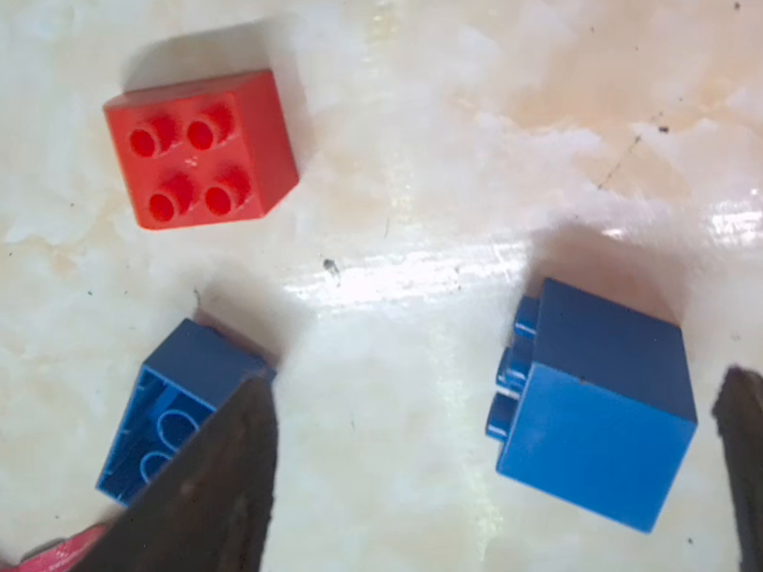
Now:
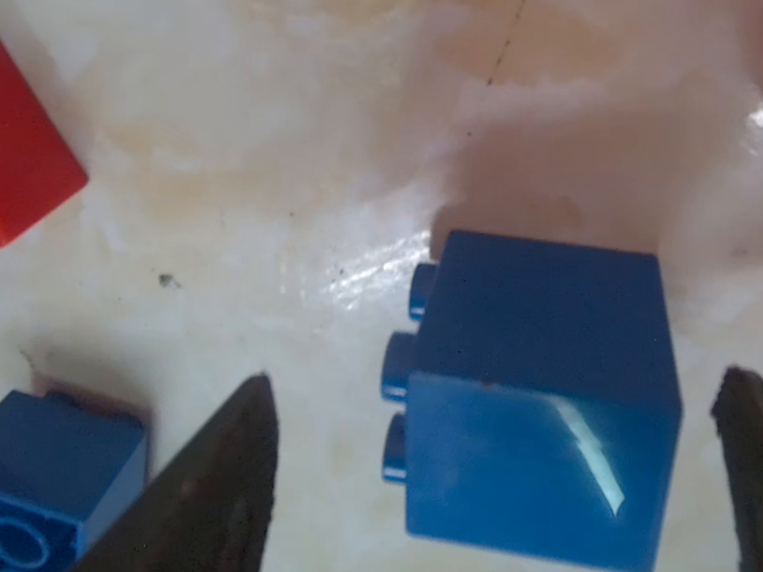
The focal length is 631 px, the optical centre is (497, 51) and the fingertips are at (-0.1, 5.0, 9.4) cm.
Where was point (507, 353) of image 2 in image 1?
[590, 365]
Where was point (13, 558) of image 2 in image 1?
[169, 442]
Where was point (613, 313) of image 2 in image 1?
[654, 356]
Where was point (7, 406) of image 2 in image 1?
[183, 328]
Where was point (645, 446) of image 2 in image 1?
[667, 444]
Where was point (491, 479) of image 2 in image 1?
[566, 444]
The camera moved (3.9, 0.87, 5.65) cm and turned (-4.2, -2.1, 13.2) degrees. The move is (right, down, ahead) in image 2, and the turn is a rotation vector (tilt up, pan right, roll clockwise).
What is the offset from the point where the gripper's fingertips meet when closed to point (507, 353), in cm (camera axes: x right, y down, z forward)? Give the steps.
Same point in image 1: (590, 365)
Lens distortion: small
Corrected for the turn = (590, 365) rotated by (4.2, 2.1, -13.2) degrees = (673, 281)
Shift in x = 673 - 507 = 166 px
Pixels from centre = 673 - 497 = 176 px
Depth = (focal length · move right - pixels from centre · move ahead) / shift = (631 · 3.9 - 176 · 5.65) / 166 = (2460.9 - 994.4) / 166 = 1466.5 / 166 = 8.8 cm
Right of the camera ≈ 0.1 cm
Down from the camera ≈ 4.0 cm
From the fingertips = (right, down, depth) - fingertips = (0.1, 4.0, 8.8) - (-0.1, 5.0, 9.4) = (0.2, -1.0, -0.6) cm
Between the fingers? maybe
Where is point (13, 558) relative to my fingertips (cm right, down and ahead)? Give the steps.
Same point in image 1: (169, 442)
Lens distortion: small
Corrected for the turn = (169, 442) rotated by (4.2, 2.1, -13.2) degrees = (298, 433)
Shift in x = 298 - 13 = 285 px
Pixels from centre = 298 - 497 = -199 px
Depth = (focal length · move right - pixels from centre · move ahead) / shift = (631 · 3.9 - (-199) · 5.65) / 285 = (2460.9 - (-1124.35)) / 285 = 3585.25 / 285 = 12.6 cm
Right of the camera ≈ -9.7 cm
Down from the camera ≈ 9.5 cm
From the fingertips = (right, down, depth) - fingertips = (-9.7, 9.5, 12.6) - (-0.1, 5.0, 9.4) = (-9.6, 4.5, 3.2) cm
Between the fingers? no
